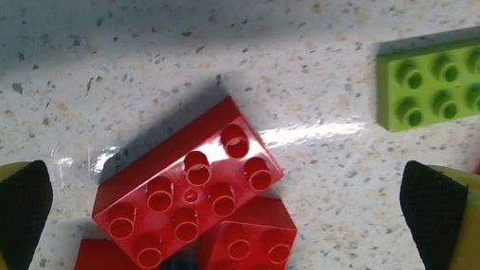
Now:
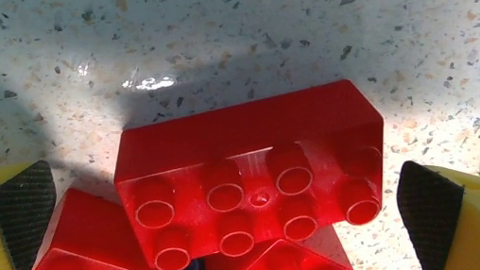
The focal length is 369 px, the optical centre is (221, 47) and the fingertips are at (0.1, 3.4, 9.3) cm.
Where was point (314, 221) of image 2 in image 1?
[230, 198]
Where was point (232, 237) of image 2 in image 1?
[181, 227]
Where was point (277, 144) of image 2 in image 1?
[187, 155]
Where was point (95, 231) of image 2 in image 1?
[104, 260]
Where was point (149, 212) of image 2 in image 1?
[122, 228]
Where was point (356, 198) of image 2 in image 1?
[252, 172]
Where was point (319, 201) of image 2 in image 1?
[230, 183]
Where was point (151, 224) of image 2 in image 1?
[124, 235]
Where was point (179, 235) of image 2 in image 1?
[149, 239]
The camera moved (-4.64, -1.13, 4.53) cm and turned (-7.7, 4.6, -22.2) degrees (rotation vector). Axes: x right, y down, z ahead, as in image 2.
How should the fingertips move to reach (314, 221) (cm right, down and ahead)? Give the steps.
Same point in image 1: (230, 198)
Lens distortion: small
Without the rotation = (230, 198) rotated by (7.7, -4.6, 22.2) degrees = (155, 132)
Shift in x = 155 - 314 = -159 px
Pixels from centre = 155 - 221 = -66 px
Depth = (focal length × move right - pixels from centre × move ahead) / shift = (369 × (-4.64) - (-66) × 4.53) / (-159) = (-1712.16 - (-298.98)) / (-159) = -1413.18 / (-159) = 8.9 cm
Right of the camera = (x - centre x) × depth / focal length = (314 - 221) × 8.9 / 369 = 2.2 cm
Down from the camera = (y - centre y) × depth / focal length = (221 - 47) × 8.9 / 369 = 4.2 cm
Offset = (right, down, depth) - fingertips = (2.2, 4.2, 8.9) - (0.1, 3.4, 9.3) = (2.1, 0.8, -0.4) cm
Between the fingers? maybe
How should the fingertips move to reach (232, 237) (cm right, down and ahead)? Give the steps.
Same point in image 1: (181, 227)
Lens distortion: small
Without the rotation = (181, 227) rotated by (7.7, -4.6, 22.2) degrees = (100, 140)
Shift in x = 100 - 232 = -132 px
Pixels from centre = 100 - 221 = -121 px
Depth = (focal length × move right - pixels from centre × move ahead) / shift = (369 × (-4.64) - (-121) × 4.53) / (-132) = (-1712.16 - (-548.13)) / (-132) = -1164.03 / (-132) = 8.8 cm
Right of the camera = (x - centre x) × depth / focal length = (232 - 221) × 8.8 / 369 = 0.3 cm
Down from the camera = (y - centre y) × depth / focal length = (237 - 47) × 8.8 / 369 = 4.5 cm
Offset = (right, down, depth) - fingertips = (0.3, 4.5, 8.8) - (0.1, 3.4, 9.3) = (0.2, 1.1, -0.5) cm
Between the fingers? yes
